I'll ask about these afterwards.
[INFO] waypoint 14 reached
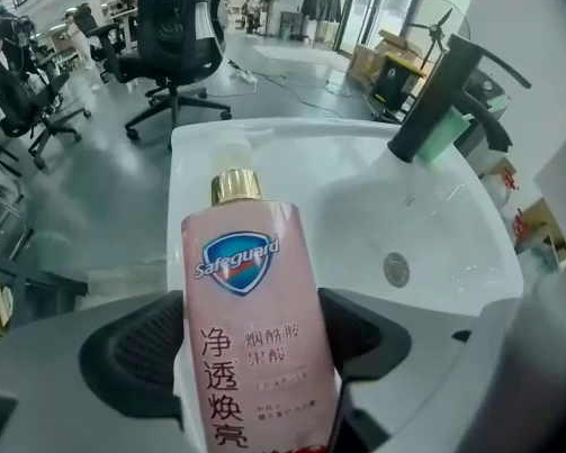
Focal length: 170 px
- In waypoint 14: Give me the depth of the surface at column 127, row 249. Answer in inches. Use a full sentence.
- The surface at column 127, row 249 is at a depth of 21.2 inches.
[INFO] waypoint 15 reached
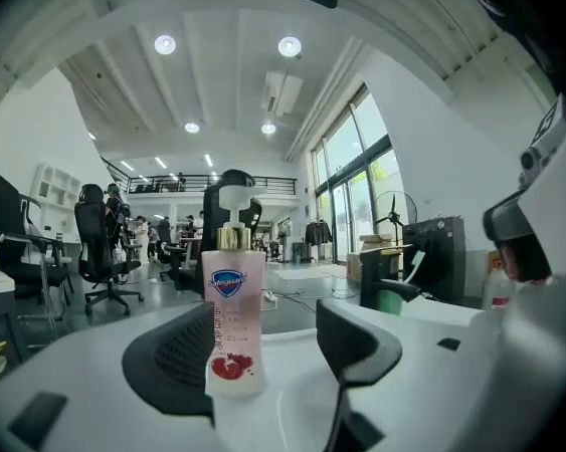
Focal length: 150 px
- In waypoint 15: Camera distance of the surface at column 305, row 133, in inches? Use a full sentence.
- The depth at the surface at column 305, row 133 is 211.0 inches.
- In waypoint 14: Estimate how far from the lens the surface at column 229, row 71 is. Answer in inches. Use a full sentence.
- The z-distance from the camera to the surface at column 229, row 71 is 53.0 inches.
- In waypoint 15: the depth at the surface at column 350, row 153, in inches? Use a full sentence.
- The z-distance from the camera to the surface at column 350, row 153 is 162.9 inches.
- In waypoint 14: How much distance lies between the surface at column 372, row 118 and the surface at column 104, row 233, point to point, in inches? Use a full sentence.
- A straight line from the surface at column 372, row 118 to the surface at column 104, row 233 would be 84.9 inches long.
